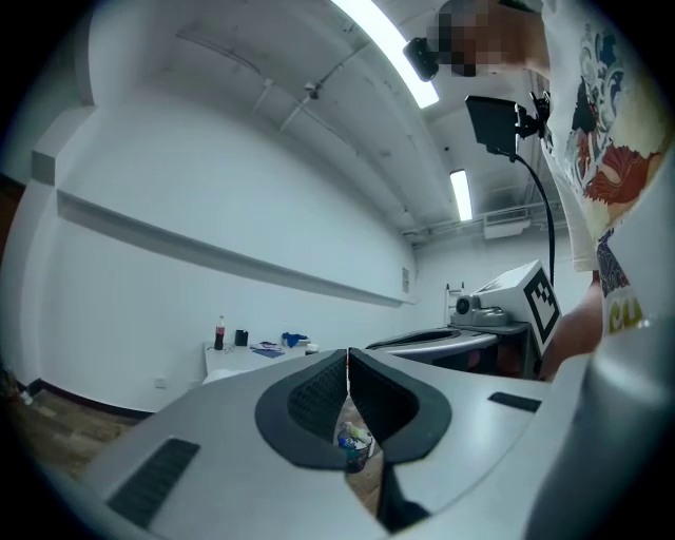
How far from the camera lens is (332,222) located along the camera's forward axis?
204.3 cm

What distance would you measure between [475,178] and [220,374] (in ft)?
13.103

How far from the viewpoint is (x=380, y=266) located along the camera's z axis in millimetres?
2770

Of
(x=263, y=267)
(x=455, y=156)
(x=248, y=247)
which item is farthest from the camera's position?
(x=455, y=156)

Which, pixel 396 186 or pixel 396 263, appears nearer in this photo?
pixel 396 186

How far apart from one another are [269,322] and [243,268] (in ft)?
1.872

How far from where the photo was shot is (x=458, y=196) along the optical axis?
6.471 feet

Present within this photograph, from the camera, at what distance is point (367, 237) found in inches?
101.96

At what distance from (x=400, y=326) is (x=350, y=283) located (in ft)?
6.668

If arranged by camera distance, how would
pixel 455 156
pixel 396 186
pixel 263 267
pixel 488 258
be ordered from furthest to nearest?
pixel 488 258 > pixel 396 186 > pixel 455 156 > pixel 263 267

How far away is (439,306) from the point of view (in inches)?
138.10

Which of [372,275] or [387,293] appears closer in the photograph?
[372,275]

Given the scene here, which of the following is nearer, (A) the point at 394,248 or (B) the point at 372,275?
(B) the point at 372,275

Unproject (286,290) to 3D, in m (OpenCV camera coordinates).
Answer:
(-0.586, 0.216, 1.617)

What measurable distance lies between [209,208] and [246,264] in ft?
1.900

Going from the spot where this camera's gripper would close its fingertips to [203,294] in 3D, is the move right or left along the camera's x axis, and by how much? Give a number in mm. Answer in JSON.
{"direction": "left", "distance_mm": 1132}

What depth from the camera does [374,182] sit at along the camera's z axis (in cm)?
242.8

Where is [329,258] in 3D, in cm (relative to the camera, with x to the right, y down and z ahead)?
(-15.4, -13.5, 192.2)

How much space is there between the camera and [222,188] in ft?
3.582

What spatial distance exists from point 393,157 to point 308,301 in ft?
7.961

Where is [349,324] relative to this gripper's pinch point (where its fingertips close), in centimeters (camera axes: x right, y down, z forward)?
(9.8, 73.5, 213.4)

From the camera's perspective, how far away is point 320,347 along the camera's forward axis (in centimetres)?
181.5

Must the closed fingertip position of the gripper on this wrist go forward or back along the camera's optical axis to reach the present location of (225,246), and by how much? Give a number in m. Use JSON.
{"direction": "forward", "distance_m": 0.988}

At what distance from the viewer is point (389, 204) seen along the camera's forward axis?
112.84 inches

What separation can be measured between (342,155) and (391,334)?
332.3 cm

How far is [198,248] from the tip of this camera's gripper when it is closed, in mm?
1535

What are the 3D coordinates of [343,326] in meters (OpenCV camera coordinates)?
(0.014, 0.784, 2.144)
